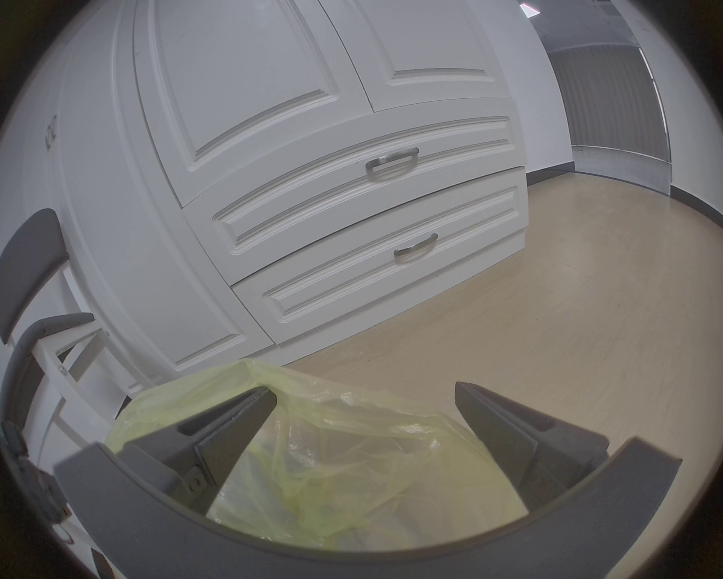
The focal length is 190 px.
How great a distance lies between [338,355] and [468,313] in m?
0.33

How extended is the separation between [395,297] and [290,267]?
0.26m

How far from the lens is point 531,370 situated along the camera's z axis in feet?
0.84

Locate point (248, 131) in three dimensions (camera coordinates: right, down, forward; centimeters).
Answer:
(-19.5, -27.3, 24.7)

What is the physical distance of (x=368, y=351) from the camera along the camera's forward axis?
448 mm

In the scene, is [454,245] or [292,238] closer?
[292,238]

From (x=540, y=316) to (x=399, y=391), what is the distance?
1.113 feet

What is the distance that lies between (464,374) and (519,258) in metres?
0.43

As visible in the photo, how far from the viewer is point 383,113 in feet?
0.91

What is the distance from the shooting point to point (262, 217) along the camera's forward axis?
1.045ft

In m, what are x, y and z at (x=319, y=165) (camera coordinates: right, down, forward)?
(-0.075, -0.219, 0.303)

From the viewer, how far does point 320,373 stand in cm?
44.0

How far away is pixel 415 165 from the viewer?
1.099ft

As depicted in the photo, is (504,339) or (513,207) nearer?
(504,339)

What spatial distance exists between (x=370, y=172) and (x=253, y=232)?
244 mm

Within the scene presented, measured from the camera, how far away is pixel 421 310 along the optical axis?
491 mm

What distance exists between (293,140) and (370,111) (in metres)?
0.15

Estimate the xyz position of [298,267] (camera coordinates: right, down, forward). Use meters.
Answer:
(-0.127, -0.046, 0.381)

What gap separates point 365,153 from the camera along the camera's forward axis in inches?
12.18

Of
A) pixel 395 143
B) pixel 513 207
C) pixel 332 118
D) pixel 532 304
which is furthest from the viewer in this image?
pixel 513 207

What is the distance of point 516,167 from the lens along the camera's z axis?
376mm

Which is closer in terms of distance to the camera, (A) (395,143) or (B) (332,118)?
(B) (332,118)

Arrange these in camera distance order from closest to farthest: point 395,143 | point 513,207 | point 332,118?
1. point 332,118
2. point 395,143
3. point 513,207
